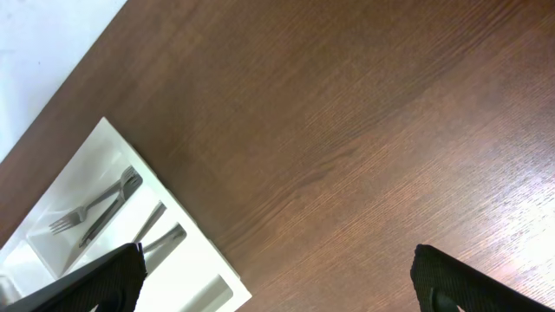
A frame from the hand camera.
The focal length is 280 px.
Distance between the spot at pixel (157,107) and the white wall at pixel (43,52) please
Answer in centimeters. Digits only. 18.7
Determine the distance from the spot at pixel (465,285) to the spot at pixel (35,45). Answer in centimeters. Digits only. 56.4
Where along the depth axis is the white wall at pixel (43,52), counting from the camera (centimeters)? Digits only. 42.8
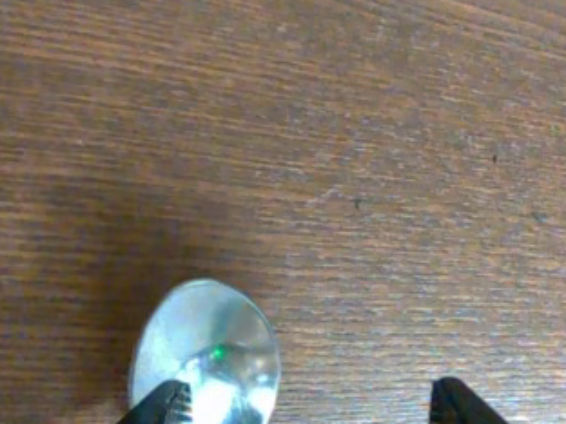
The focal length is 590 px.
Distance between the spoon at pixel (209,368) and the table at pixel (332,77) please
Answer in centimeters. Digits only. 6.7
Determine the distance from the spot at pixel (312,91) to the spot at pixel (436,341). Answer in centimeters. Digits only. 6.2
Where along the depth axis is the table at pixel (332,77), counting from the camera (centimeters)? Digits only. 12.9
